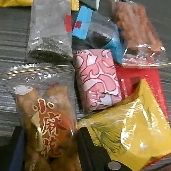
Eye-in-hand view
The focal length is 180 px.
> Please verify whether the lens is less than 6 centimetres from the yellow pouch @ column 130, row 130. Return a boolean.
False
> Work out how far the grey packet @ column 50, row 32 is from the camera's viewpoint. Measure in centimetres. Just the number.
13.2
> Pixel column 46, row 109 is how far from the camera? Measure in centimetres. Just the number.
11.4
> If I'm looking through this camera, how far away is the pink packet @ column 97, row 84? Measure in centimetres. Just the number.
13.7
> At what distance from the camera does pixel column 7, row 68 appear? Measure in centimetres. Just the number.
14.2
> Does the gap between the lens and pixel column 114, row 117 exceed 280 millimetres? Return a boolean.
False
